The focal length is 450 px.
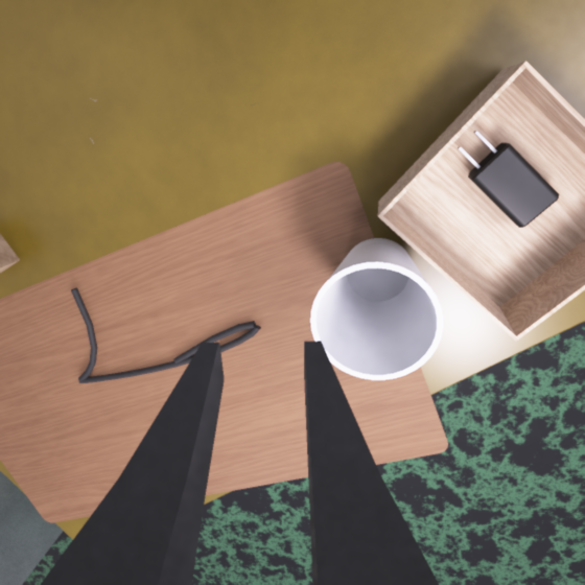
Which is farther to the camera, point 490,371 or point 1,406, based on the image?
point 490,371

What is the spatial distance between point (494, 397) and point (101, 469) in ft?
3.14

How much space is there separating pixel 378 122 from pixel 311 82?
0.05 meters

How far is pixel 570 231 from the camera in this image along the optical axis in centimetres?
29.6

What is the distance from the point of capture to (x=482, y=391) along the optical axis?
1.11 meters

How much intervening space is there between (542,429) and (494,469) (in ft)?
0.56

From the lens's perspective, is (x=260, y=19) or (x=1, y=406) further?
(x=1, y=406)

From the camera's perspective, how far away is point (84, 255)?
1.242 feet

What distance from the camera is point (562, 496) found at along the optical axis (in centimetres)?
118.6

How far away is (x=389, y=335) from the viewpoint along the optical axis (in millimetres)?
297

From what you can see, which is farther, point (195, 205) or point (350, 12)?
point (195, 205)

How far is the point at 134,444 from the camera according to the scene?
451 millimetres

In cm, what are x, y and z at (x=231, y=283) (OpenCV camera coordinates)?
(-4.9, -0.7, 36.2)

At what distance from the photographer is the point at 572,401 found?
1.08m

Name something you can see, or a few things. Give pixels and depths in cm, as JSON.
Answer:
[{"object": "plug", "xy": [512, 183], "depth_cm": 27.4}, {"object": "cup", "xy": [377, 312], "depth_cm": 32.5}, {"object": "tray", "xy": [476, 228], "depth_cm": 30.7}]

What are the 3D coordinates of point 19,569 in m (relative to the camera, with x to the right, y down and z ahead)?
(-0.403, 0.409, 0.659)

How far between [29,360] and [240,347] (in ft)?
0.72

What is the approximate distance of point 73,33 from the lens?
1.024ft
